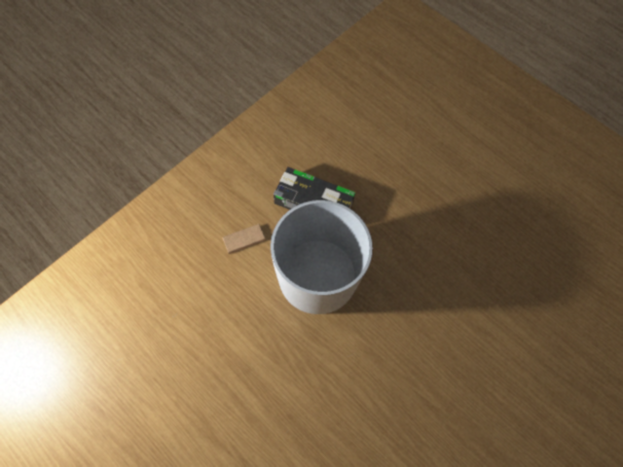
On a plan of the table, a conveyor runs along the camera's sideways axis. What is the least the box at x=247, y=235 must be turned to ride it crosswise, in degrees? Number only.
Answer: 64
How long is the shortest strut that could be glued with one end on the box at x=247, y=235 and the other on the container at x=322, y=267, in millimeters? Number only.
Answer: 33
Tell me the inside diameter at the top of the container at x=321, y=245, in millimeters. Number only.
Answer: 103
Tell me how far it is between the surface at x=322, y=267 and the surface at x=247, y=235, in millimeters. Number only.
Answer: 105
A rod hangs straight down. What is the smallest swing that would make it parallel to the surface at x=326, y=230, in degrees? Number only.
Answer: 3
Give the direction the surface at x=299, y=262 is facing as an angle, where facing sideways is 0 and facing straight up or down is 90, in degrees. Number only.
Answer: 90
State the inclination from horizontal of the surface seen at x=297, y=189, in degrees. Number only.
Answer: 0
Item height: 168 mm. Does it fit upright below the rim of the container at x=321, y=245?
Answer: No
